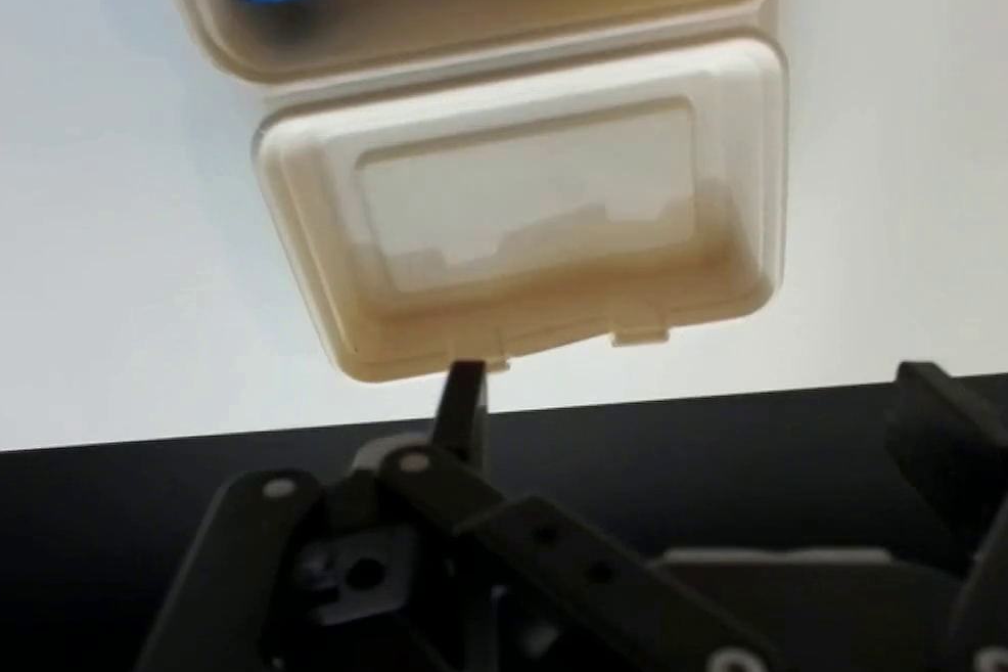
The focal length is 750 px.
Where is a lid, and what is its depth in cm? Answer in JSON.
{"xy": [533, 211], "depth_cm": 37.9}
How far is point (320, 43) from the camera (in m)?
0.308
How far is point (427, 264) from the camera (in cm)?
38.8
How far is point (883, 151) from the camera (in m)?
0.390
